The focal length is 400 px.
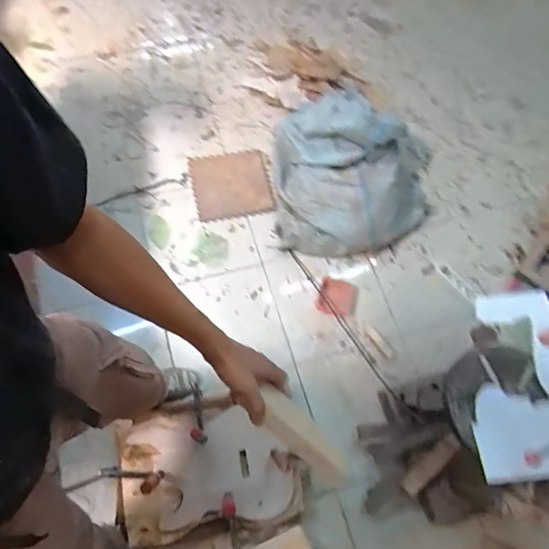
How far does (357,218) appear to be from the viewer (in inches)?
56.93

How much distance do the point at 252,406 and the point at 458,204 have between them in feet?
5.03

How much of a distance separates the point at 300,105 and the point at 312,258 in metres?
0.65

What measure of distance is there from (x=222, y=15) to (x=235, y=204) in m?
0.95

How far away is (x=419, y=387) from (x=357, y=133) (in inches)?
34.21

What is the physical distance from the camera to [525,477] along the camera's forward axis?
836 mm

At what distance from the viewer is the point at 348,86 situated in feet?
5.77

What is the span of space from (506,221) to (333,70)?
0.97 metres

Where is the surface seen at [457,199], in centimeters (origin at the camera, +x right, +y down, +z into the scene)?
(76.3, -31.1, 175.3)

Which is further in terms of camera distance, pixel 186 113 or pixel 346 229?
pixel 186 113

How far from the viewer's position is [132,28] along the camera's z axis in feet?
5.85

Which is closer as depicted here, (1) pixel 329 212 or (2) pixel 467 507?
(2) pixel 467 507

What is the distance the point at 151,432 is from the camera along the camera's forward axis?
1105 millimetres

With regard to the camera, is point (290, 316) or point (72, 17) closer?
point (290, 316)

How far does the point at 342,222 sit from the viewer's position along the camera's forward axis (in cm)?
145.8

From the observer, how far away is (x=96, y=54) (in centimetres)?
170.0

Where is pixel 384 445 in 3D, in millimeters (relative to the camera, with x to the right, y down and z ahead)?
(344, 541, 1254)

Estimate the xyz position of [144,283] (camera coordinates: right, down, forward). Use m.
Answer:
(-0.158, 0.011, 0.468)

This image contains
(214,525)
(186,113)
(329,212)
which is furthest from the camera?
(186,113)

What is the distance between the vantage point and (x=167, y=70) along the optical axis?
69.37 inches

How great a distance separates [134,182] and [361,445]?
4.144ft

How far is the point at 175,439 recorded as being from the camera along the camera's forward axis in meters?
1.10

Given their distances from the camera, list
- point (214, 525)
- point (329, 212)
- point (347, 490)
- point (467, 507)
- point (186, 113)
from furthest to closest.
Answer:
1. point (186, 113)
2. point (329, 212)
3. point (347, 490)
4. point (467, 507)
5. point (214, 525)
